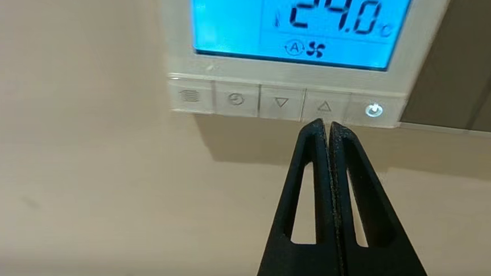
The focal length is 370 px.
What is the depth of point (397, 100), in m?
0.134
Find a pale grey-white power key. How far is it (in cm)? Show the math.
Position in the image: (282, 101)
Edges: (260, 101), (302, 105)
Apparent span = √((302 - 260)² + (105 - 101)²) = 42 px
Physical span ≈ 1.6 cm
Depth = focal length × physical span / apparent span = 370 × 1.6 / 42 = 14.1 cm
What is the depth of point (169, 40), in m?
0.117
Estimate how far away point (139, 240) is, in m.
0.230
